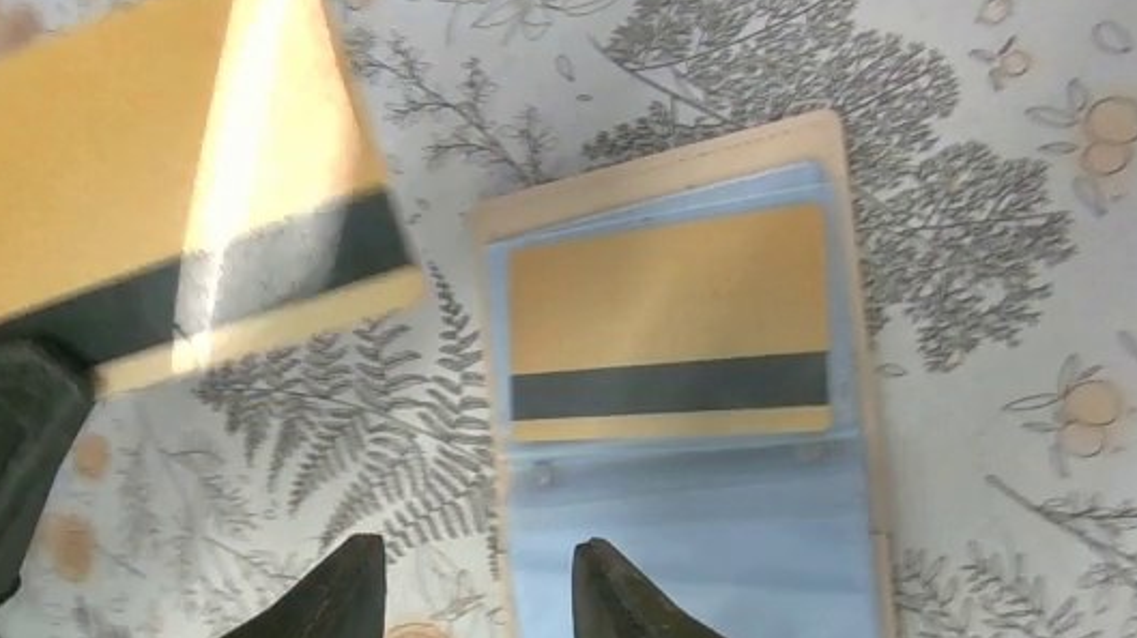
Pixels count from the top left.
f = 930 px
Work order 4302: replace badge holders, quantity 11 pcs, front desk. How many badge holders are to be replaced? The work order lists 11 pcs.
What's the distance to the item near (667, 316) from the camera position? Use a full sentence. The scene depth at the item near (667, 316) is 23.9 cm.
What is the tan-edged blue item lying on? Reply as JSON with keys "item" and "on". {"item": "tan-edged blue item", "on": "surface with a plant pattern"}
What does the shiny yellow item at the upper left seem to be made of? It seems to be made of glossy plastic or laminated card.
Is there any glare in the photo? Yes, a bright streak of glare runs down the yellow item at the upper left.
